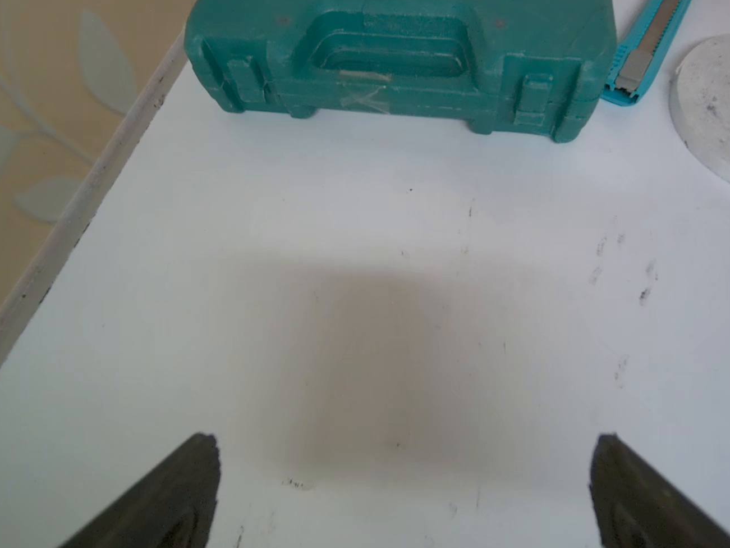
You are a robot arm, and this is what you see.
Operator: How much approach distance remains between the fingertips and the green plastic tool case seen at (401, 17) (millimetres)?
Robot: 187 mm.
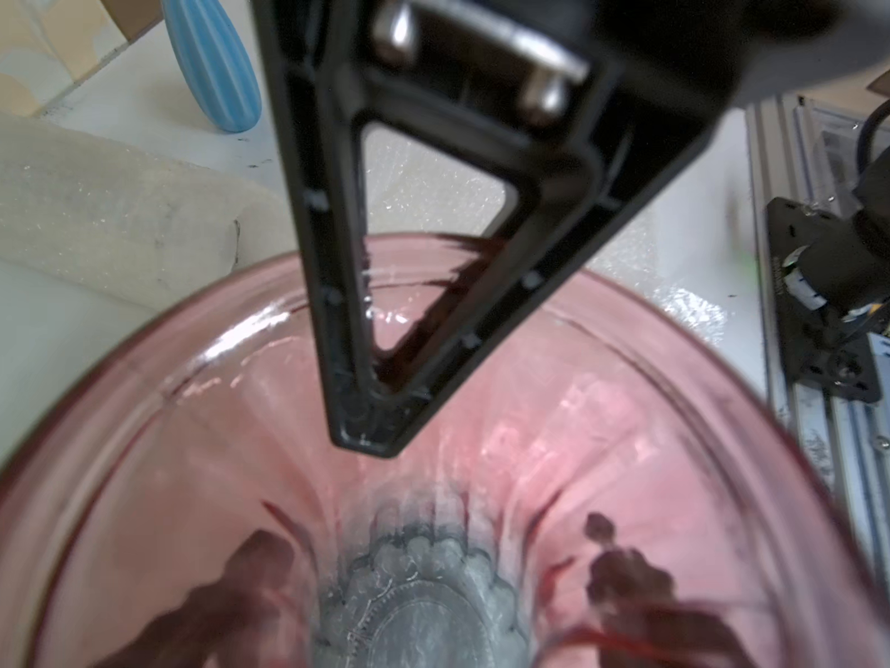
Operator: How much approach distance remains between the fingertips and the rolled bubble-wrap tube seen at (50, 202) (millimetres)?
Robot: 177 mm.
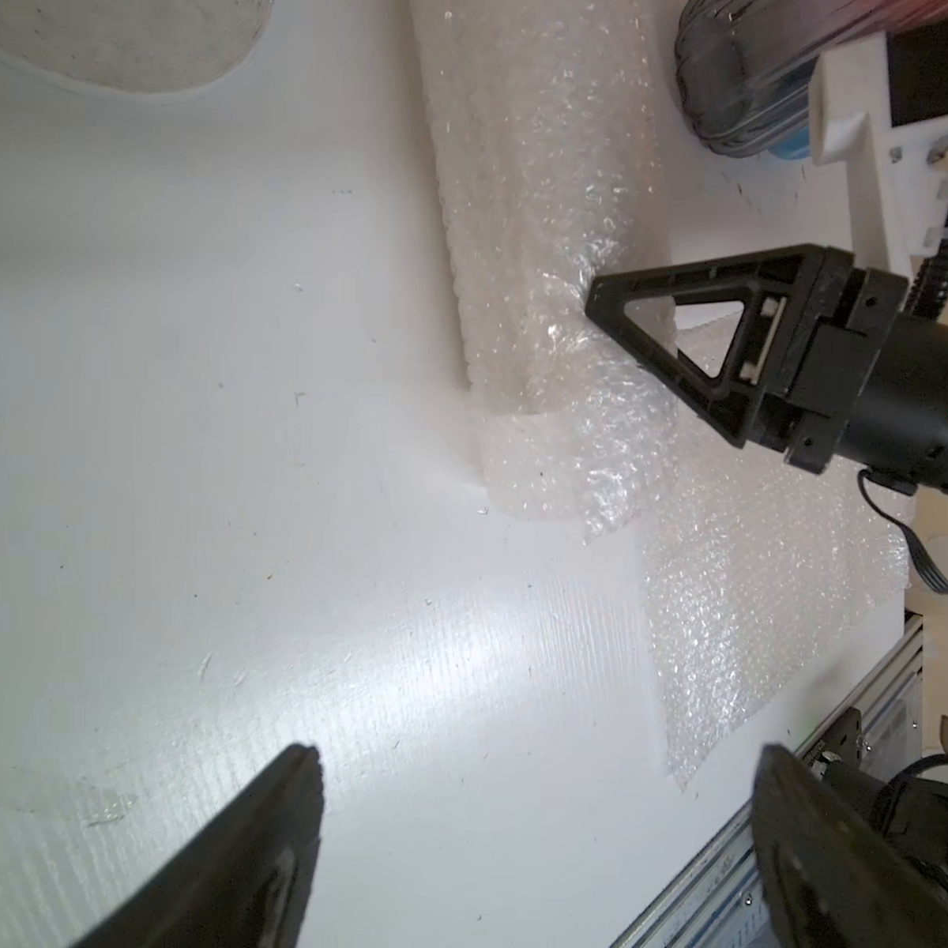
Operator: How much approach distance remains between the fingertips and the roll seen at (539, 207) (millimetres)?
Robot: 180 mm.
